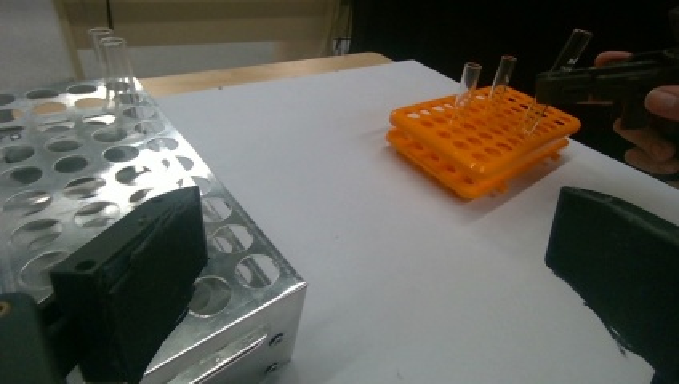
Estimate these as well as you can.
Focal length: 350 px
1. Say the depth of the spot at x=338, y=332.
Roughly 22.1 cm
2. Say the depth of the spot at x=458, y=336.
Roughly 23.3 cm
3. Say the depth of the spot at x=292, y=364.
Roughly 20.1 cm
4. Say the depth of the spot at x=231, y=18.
Roughly 155.6 cm
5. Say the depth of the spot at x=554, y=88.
Roughly 30.8 cm
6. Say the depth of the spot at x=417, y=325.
Roughly 23.5 cm
